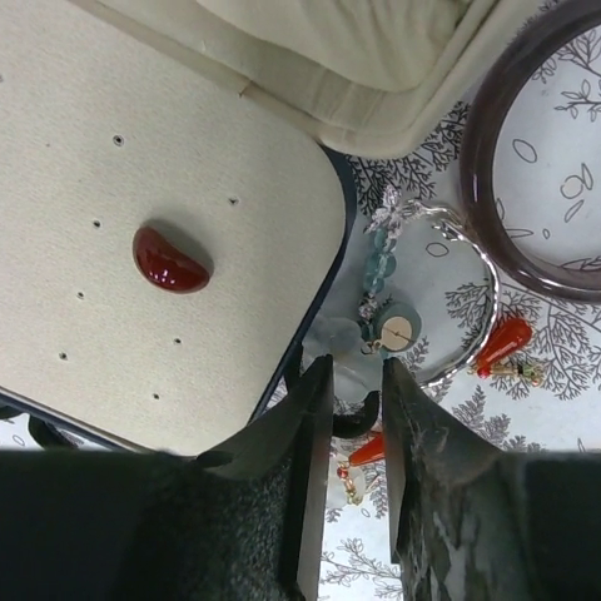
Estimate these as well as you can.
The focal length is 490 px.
Forward gap along the gripper's pointing direction between gripper tips and the case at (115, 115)? Use a full sentence.
Answer: Ignoring sideways offset, the case is ahead of the fingertips along the gripper's pointing direction by 1.0 centimeters.
Side offset from my fingertips to the case? Use a full sentence.
Answer: Relative to the jaws, the side-to-side position of the case is 4.9 centimeters to the left.
